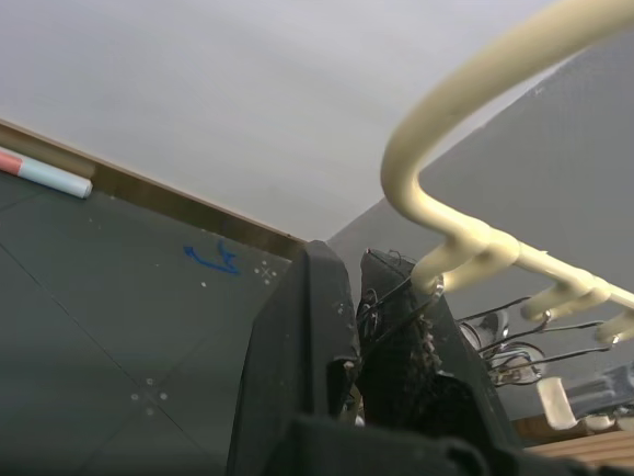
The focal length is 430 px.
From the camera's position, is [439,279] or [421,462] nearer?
[421,462]

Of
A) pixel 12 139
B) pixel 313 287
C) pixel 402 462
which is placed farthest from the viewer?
pixel 12 139

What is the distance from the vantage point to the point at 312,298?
0.07 meters

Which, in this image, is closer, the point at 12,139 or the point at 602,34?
the point at 602,34

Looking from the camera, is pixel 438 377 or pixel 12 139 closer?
pixel 438 377

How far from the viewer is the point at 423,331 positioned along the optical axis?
6.9 cm

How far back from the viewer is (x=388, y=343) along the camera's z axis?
7.3 cm

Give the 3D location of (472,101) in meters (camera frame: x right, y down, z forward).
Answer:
(0.024, -0.021, 0.066)

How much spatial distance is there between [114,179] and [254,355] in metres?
1.00

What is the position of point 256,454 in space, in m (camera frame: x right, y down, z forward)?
(-0.009, 0.031, 0.061)

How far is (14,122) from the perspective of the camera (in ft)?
2.63

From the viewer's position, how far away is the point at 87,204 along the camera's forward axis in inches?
37.79

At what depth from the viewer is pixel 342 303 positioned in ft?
0.23

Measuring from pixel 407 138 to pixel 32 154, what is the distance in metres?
1.01

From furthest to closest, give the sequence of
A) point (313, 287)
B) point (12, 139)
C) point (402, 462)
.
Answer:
point (12, 139) > point (313, 287) > point (402, 462)

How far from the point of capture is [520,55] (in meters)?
0.06

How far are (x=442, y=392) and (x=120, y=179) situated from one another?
3.341 feet

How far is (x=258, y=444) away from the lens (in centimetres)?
6.2

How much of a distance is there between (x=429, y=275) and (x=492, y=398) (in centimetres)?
2.3

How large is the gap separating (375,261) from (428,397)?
0.03 metres

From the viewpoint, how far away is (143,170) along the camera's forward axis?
3.075 ft

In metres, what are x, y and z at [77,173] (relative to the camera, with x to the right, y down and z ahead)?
(-0.524, -0.140, 0.926)

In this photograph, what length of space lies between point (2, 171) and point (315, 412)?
41.82 inches
